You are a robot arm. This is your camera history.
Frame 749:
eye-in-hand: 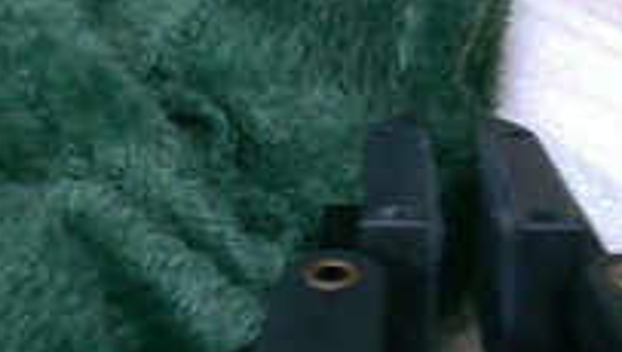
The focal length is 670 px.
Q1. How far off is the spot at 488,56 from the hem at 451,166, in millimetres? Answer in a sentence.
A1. A string stretched from the hem at 451,166 to the spot at 488,56 would measure 28 millimetres.

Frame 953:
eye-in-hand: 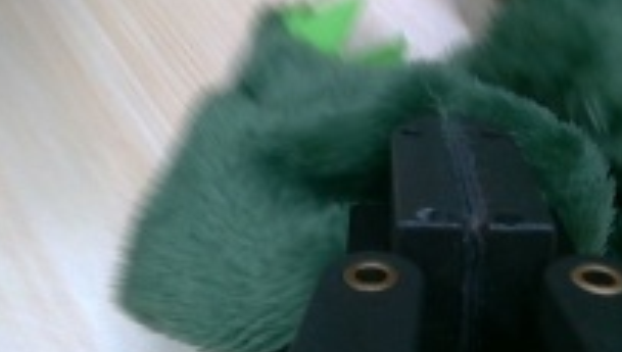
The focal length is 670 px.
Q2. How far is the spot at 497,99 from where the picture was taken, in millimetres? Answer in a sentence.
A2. The camera is separated from the spot at 497,99 by 95 millimetres.

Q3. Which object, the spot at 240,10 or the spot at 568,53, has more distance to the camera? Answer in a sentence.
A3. Between the spot at 240,10 and the spot at 568,53, the object deeper in the scene is the spot at 240,10.

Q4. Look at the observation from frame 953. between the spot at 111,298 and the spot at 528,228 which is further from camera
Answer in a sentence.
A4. Of the spot at 111,298 and the spot at 528,228, the one with the larger depth is the spot at 111,298.

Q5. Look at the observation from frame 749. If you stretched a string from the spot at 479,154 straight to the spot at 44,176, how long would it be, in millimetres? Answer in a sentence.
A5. Measured point to point, the spot at 479,154 and the spot at 44,176 are 64 millimetres apart.

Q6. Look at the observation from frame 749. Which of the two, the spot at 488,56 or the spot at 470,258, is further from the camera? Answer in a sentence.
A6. As for the spot at 488,56 and the spot at 470,258, the farther away is the spot at 488,56.

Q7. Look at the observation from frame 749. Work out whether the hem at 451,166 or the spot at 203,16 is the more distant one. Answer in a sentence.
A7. Comparing the spot at 203,16 and the hem at 451,166, the more distant object is the spot at 203,16.

